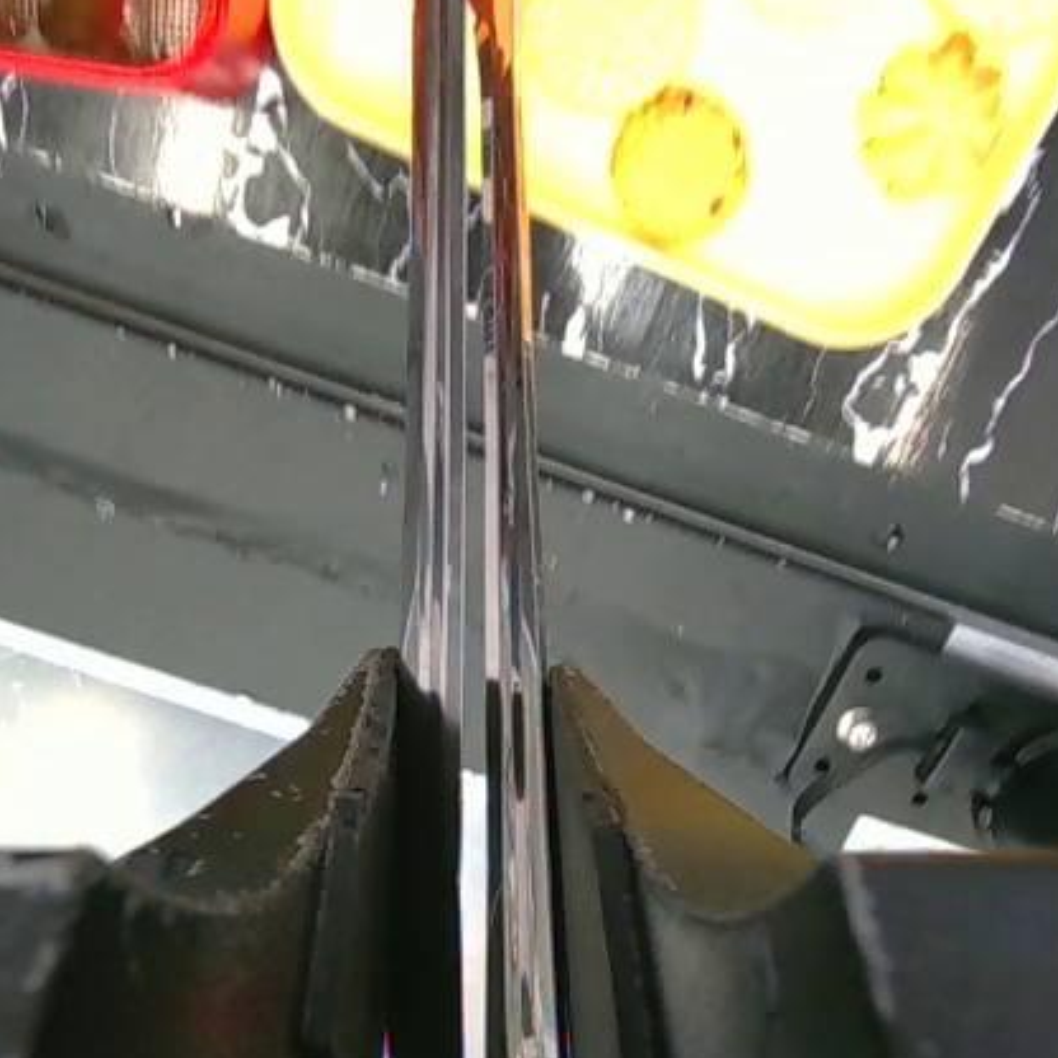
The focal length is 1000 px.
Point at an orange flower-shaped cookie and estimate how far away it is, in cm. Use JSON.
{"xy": [929, 123], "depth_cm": 28.7}
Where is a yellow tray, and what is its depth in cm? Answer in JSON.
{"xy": [891, 75], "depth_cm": 28.7}
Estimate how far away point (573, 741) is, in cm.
11.2
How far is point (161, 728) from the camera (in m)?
0.378
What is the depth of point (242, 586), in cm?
35.5
